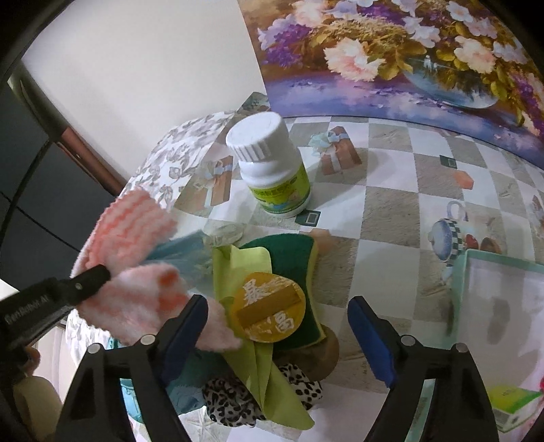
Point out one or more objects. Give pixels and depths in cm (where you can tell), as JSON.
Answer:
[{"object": "flower painting", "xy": [408, 51]}, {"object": "round yellow disc", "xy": [267, 306], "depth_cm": 13.0}, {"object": "green label", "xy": [281, 193], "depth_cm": 18.4}, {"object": "green-and-yellow sponge", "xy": [291, 258], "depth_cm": 16.7}, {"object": "green packet", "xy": [514, 404]}, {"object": "lime cloth", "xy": [268, 376], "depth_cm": 11.3}]

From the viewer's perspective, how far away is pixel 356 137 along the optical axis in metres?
0.249

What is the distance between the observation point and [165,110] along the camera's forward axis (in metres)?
0.484

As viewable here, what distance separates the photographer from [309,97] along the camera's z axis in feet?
0.903

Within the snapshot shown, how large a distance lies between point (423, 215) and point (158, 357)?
0.234m

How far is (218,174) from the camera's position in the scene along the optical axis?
29.1cm

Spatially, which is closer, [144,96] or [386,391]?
[386,391]

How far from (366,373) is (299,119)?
0.361 m

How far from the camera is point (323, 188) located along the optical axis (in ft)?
0.745

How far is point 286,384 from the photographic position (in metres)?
0.112

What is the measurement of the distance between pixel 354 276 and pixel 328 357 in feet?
0.240

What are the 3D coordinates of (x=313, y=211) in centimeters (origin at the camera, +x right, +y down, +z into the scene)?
(4.0, -3.0, 21.7)

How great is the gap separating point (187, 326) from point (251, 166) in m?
0.128

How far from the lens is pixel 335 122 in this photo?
278 millimetres

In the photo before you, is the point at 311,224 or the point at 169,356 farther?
the point at 311,224

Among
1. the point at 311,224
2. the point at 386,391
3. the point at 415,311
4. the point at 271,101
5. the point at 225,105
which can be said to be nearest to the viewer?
the point at 386,391

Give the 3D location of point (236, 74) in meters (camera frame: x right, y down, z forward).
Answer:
(-0.084, -0.357, 0.343)

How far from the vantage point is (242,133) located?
0.151 meters
